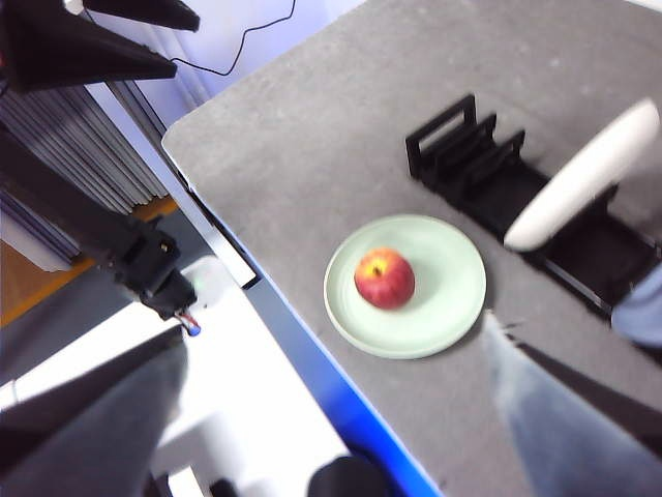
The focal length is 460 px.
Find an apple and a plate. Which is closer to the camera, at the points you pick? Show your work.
Apple: pixel (383, 278), depth ≈ 54.0 cm
Plate: pixel (445, 269), depth ≈ 59.7 cm
Depths: 54.0 < 59.7
Closer: apple
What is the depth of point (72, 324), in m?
1.718
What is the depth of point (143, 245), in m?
0.565
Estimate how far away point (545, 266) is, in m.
0.554
